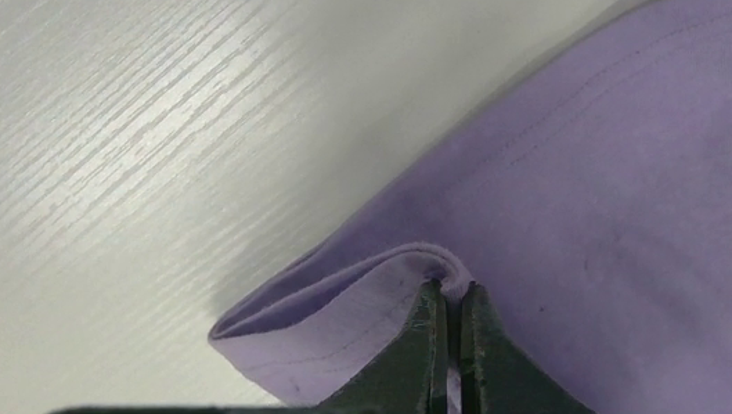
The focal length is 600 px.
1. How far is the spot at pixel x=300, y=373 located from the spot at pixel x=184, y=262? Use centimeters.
5.2 cm
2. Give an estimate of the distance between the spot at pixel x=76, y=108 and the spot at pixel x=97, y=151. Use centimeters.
1.3 cm
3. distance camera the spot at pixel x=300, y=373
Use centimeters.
20.3 cm
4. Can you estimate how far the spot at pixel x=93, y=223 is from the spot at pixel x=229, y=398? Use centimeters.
7.1 cm
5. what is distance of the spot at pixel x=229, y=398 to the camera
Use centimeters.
20.8 cm
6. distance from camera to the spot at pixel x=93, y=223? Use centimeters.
19.1 cm
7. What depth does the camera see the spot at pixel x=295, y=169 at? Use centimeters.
19.1 cm
